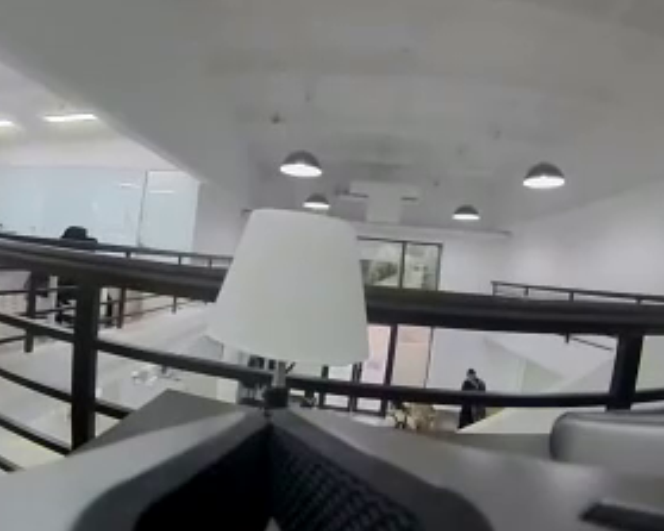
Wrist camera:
Input: Which one's nearer, point 417,296 or point 255,248?
Output: point 255,248
Input: How far back from the lens is the lamp at 289,286, in mm? No need to be exact. Leave out the unit.
Output: 390
Input: what is distance of point 391,484 to the camera
(Unit: mm) No need to be exact. Leave out the unit.
Output: 75
